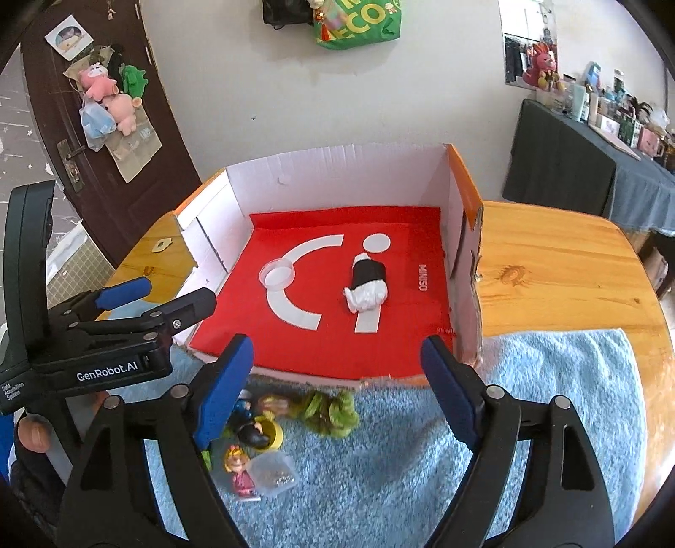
Given point (x=537, y=148) and point (x=524, y=259), return the one farther from the camera. Reply in plain English.
Answer: Point (x=537, y=148) is further.
Along the viewing direction, how far away is point (x=527, y=199)? I need it in cm. Reply in plain English.
Answer: 90 centimetres or so.
So how far away from us is point (x=288, y=252) in this picture? I need it in cm. Reply in plain English.
Answer: Approximately 30 centimetres.
Along the viewing direction, how far away is point (x=446, y=216)? I need it in cm. Reply in plain English.
Answer: Its depth is about 26 centimetres.
depth from camera for point (x=114, y=242)
I need it in cm. Reply in plain English.
Answer: Roughly 83 centimetres from the viewpoint.
What's the depth to point (x=500, y=259)? I need it in cm. Reply in plain English.
Answer: Looks like 24 centimetres.
how far away is point (x=288, y=252) from point (x=527, y=199)
I need it in cm. Reply in plain English.
Answer: Just about 114 centimetres.
